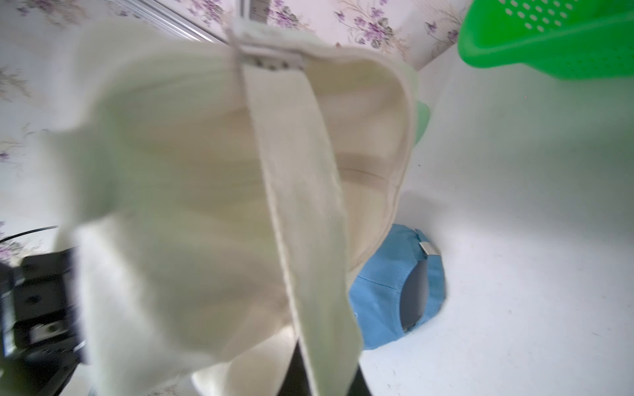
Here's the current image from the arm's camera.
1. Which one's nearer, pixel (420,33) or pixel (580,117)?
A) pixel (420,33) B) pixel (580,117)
B)
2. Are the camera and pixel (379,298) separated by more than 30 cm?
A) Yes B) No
B)
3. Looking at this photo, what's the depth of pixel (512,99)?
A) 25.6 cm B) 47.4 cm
A)
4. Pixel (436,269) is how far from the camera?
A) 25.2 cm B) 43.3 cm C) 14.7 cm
A)
